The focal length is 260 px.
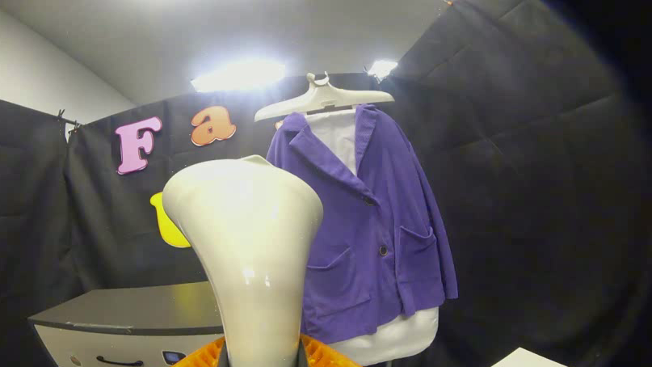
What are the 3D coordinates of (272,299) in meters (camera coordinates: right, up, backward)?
(-0.023, -0.062, -0.112)

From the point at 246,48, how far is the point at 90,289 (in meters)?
2.81

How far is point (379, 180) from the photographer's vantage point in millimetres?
625

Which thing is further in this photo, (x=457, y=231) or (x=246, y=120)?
(x=246, y=120)

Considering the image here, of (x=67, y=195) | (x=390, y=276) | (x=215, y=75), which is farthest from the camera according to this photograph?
(x=215, y=75)

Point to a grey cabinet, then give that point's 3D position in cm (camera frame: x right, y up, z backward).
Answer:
(132, 326), at (-31.7, -27.5, -29.4)

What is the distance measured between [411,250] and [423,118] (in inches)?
34.87

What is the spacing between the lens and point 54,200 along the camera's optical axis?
0.76 meters

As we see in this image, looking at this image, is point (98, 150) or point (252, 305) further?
point (98, 150)

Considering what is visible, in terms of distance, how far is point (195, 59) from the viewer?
7.652 ft

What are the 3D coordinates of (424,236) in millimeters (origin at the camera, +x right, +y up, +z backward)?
(234, -129, -577)

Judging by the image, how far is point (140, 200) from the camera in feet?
3.32

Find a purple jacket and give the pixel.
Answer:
(375, 237)

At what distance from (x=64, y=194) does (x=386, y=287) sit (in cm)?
147.1

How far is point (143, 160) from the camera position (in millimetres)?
1070

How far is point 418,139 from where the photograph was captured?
1278 mm

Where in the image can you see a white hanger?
[323,98]

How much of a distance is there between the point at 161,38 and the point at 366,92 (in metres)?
2.23

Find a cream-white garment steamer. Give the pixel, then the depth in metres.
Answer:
(254, 244), 0.121 metres

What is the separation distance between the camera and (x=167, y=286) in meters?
0.55

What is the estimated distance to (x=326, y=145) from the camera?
2.062 feet
